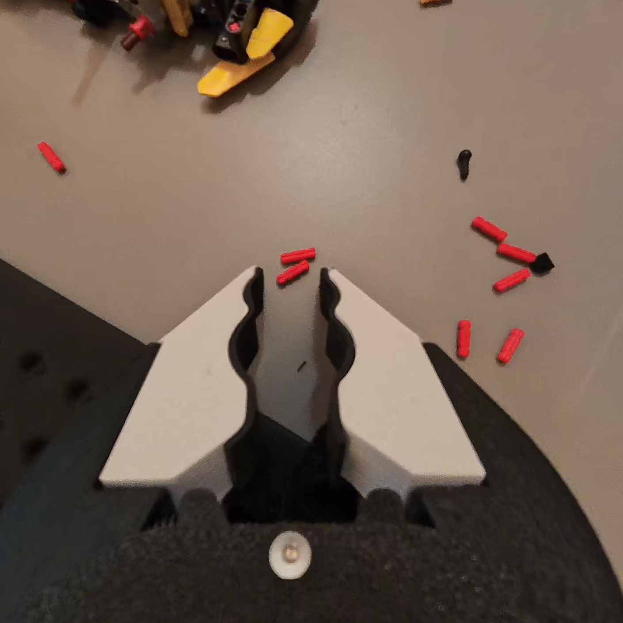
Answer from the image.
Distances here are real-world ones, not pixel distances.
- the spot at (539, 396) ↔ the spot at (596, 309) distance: 4.6cm
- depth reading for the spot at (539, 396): 15.7cm
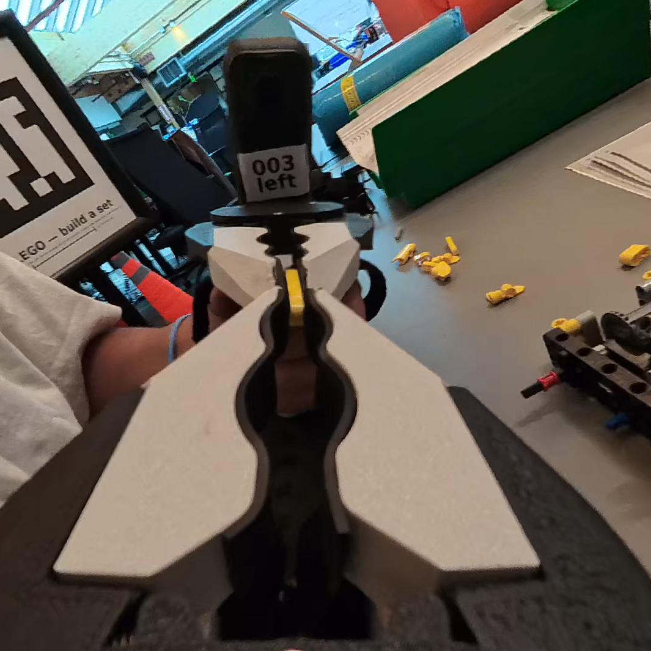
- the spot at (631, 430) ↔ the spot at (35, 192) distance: 68.1cm
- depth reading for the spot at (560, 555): 6.6cm
